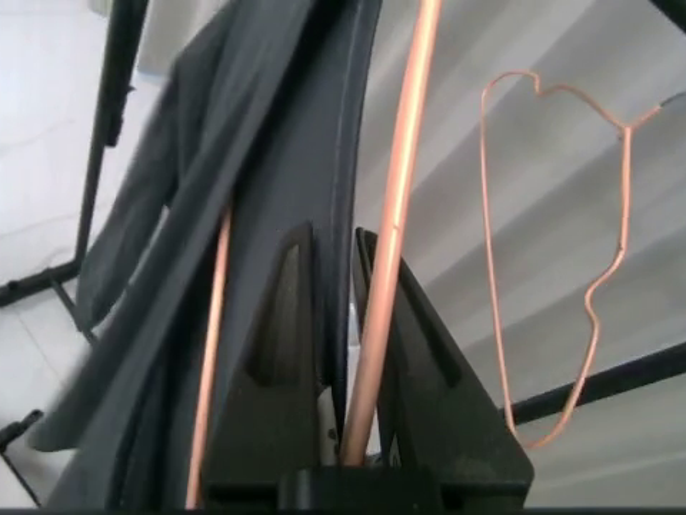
point <469, 200> observed depth ... 1.09 meters.
3D distance between point <453, 190> and point <469, 200> ... 0.04 meters.
extra camera distance point <82, 115> compared to point <526, 70> ... 0.43 meters.
shallower of point <572, 479> and point <590, 49> ... Point <590, 49>.
point <453, 190> depth value ... 1.10 meters.
